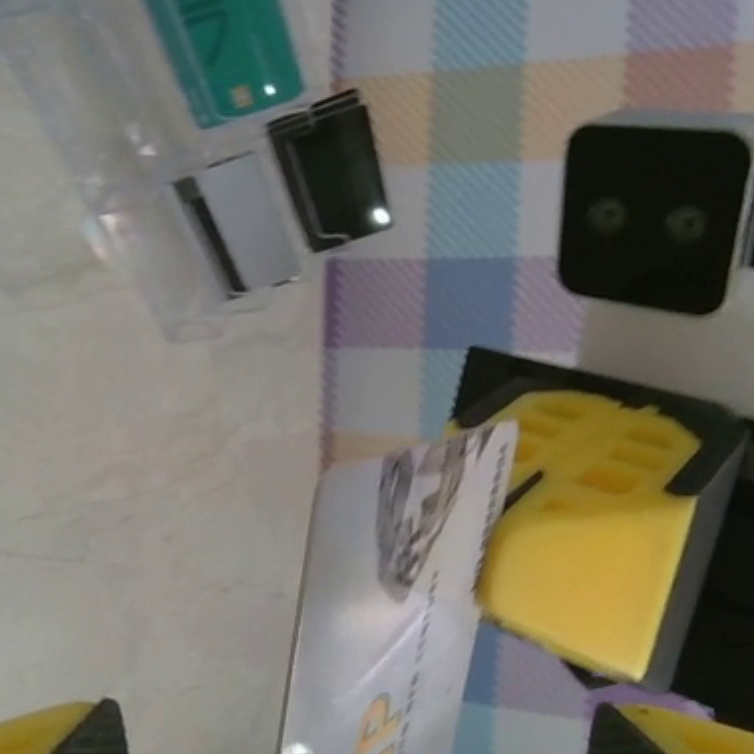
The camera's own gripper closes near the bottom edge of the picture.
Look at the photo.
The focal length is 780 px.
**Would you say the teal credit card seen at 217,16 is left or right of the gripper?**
left

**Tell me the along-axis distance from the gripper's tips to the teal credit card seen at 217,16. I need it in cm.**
34.7 cm

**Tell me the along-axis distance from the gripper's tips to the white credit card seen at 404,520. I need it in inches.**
0.7 in

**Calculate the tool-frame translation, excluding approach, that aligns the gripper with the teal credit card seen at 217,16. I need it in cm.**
left 6.2 cm, up 9.5 cm

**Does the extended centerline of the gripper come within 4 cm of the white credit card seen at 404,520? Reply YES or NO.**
YES

